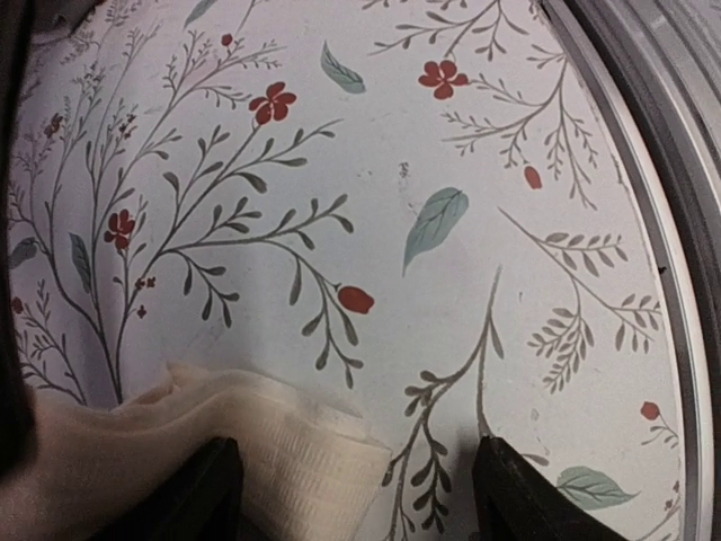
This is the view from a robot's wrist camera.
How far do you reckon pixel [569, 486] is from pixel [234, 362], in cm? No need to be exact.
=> 11 cm
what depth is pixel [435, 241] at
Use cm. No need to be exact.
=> 11 cm
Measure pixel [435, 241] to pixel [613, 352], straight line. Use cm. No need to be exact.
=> 7 cm
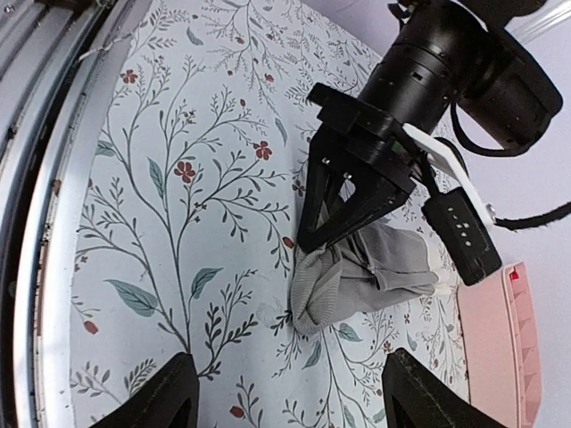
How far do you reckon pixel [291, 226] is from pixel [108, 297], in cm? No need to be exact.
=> 15 cm
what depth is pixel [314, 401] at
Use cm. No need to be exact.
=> 20 cm
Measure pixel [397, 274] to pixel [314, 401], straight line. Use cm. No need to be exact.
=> 14 cm
